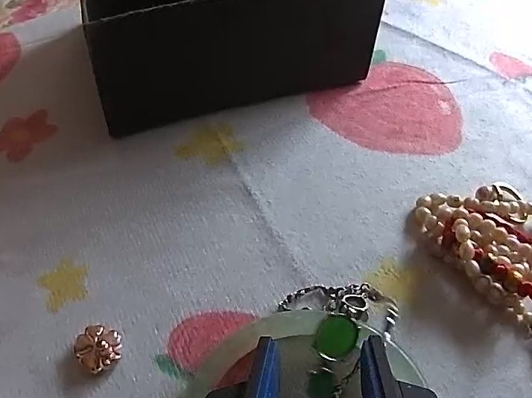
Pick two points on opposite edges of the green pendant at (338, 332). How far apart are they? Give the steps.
Real span ≈ 1.3 cm
Opposite edges: (323, 359), (347, 317)
Apparent span = √((347 − 323)² + (359 − 317)²) = 48 px
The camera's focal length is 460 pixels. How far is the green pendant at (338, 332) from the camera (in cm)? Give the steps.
Distance = focal length × real span / apparent span = 460 × 1.3 / 48 = 12.5 cm
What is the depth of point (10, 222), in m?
0.15
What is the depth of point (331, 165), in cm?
18.3
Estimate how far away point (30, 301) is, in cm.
13.1
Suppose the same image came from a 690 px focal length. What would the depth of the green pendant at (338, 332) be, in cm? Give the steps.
Distance = focal length × real span / apparent span = 690 × 1.3 / 48 = 18.7 cm
